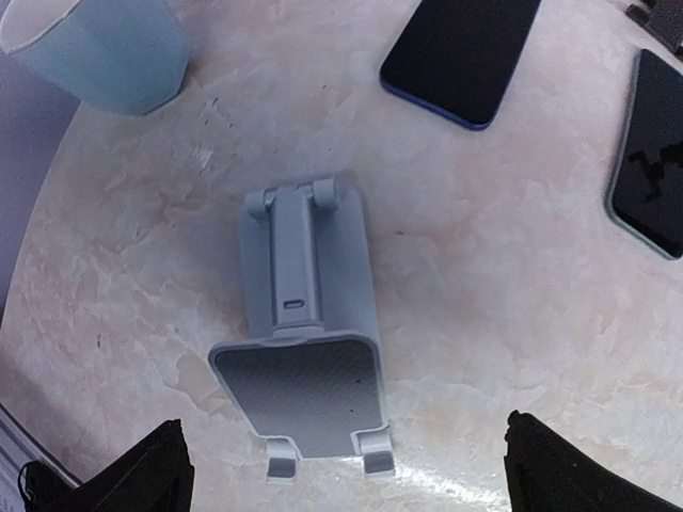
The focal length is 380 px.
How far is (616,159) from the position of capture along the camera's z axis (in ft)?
0.618

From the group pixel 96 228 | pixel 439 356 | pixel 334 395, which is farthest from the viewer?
pixel 96 228

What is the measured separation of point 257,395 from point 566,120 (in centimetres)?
22.8

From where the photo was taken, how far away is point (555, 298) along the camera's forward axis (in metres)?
0.185

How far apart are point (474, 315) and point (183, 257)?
0.165m

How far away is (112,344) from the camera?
20.5cm

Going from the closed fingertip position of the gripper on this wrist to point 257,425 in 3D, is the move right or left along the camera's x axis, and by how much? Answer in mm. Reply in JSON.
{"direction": "left", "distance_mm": 41}

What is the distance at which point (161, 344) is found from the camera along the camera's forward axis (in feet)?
0.661

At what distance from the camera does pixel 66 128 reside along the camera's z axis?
0.742 ft

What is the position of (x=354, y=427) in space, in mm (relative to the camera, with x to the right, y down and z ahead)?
(6, 78, 161)

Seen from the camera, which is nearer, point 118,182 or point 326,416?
point 326,416

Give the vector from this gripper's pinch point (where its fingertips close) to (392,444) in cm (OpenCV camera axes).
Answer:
(2.5, 5.0, 9.1)

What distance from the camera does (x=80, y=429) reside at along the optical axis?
202 millimetres

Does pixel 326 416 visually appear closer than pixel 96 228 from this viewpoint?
Yes

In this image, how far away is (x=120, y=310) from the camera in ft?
0.676

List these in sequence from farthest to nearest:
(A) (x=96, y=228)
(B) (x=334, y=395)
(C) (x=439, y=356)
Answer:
1. (A) (x=96, y=228)
2. (C) (x=439, y=356)
3. (B) (x=334, y=395)

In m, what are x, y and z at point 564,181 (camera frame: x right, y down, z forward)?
(0.129, -0.043, 0.191)

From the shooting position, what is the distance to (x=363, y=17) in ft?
0.692

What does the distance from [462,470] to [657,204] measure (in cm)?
20.0

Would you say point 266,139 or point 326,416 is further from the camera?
point 266,139

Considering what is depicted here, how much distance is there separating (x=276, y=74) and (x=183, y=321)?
0.158 meters

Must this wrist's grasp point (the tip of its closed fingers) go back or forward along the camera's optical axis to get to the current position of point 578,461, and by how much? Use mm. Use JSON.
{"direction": "back", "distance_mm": 31}

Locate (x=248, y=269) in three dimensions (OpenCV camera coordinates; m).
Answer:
(-0.050, 0.007, 0.196)

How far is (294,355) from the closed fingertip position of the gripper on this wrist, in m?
0.045

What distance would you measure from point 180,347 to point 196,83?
0.544 ft

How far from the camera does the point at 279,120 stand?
20.8cm

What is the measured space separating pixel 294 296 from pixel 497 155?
0.136 metres
